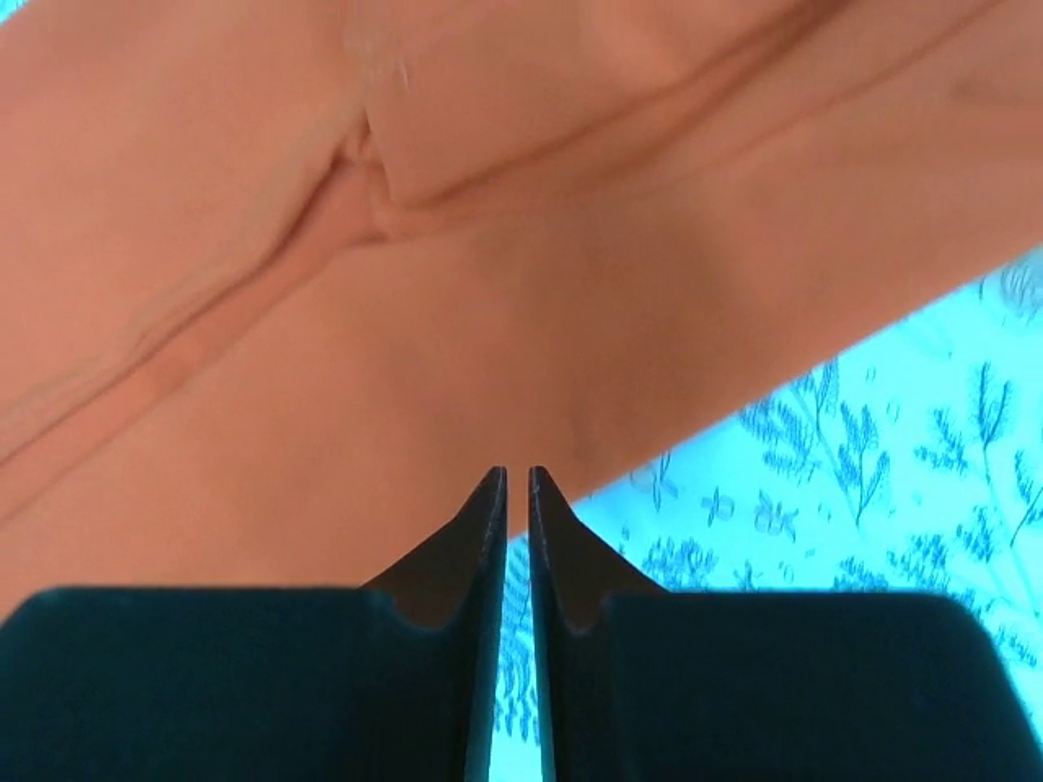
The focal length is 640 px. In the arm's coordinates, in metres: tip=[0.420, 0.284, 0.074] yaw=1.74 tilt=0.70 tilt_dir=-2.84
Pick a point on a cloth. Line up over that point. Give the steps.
Cloth: pixel (343, 256)
Where the gripper would land: (537, 431)
Offset right in the image ≈ -0.061 m
Offset up in the image ≈ 0.053 m
Image right, in the arm's axes = (cos(yaw), sin(yaw)) = (cos(1.74), sin(1.74)) = (-0.168, 0.986)
Image up, in the arm's axes = (-sin(yaw), cos(yaw)) = (-0.986, -0.168)
Move = offset right × image right + offset up × image up = -0.061 × (-0.168, 0.986) + 0.053 × (-0.986, -0.168) = (-0.042, -0.069) m
New position = tip + move = (0.420, 0.284) + (-0.042, -0.069) = (0.378, 0.215) m
Length of the move = √((-0.042)² + (-0.069)²) = 0.081 m
Lined up before the move (within 0.02 m)? 0.081 ≥ 0.02, so no
